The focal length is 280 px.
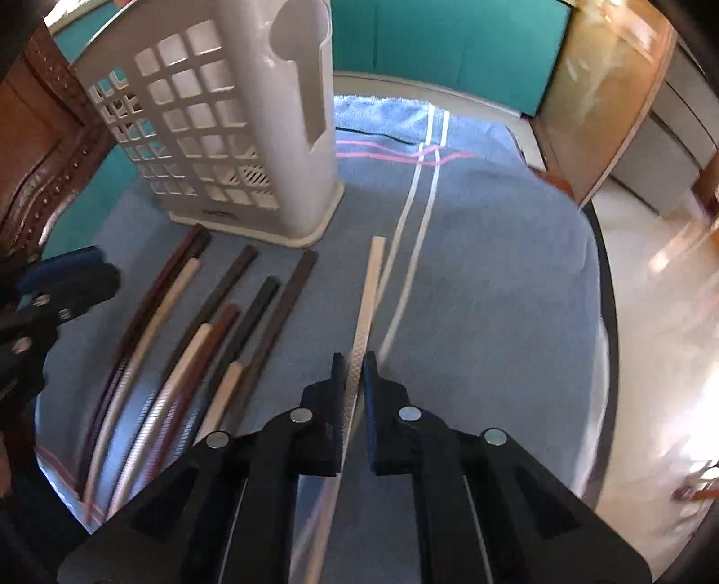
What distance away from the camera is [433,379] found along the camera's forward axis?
4.18 inches

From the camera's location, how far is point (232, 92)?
71 mm

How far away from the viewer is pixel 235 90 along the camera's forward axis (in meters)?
0.07

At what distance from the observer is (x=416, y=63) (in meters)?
0.92

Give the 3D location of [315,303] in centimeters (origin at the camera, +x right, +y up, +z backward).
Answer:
(-1.8, -0.5, -12.6)

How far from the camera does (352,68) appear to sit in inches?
40.56

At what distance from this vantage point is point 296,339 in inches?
4.68

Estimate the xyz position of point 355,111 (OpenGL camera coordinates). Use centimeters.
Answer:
(0.0, 13.9, -18.0)

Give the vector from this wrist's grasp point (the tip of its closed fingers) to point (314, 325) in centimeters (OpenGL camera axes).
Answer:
(-1.9, 2.2, 0.8)

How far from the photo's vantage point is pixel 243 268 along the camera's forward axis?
13.6 centimetres

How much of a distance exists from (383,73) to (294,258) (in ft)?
4.49

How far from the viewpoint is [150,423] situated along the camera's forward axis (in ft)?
0.32

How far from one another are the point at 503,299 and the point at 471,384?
0.04 meters

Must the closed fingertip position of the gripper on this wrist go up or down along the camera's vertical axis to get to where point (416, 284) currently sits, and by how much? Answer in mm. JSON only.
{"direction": "up", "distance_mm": 40}

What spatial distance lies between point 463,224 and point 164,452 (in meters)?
0.19

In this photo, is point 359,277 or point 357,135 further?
point 357,135

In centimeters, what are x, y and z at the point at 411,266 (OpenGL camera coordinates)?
(2.7, 1.2, -12.8)

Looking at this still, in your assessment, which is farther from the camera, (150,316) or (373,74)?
(373,74)

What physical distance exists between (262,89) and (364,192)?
0.09m

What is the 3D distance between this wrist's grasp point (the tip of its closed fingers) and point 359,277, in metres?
0.04

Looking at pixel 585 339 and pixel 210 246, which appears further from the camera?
pixel 210 246

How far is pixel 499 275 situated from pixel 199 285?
0.15 m

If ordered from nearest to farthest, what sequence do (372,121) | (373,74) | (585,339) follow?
(585,339), (372,121), (373,74)

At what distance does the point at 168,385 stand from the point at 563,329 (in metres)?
0.19

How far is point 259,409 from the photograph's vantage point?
10.5 centimetres

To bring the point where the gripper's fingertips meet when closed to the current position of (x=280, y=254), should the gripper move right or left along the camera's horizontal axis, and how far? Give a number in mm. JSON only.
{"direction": "left", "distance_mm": 40}

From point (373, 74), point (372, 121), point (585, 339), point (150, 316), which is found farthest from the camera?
point (373, 74)
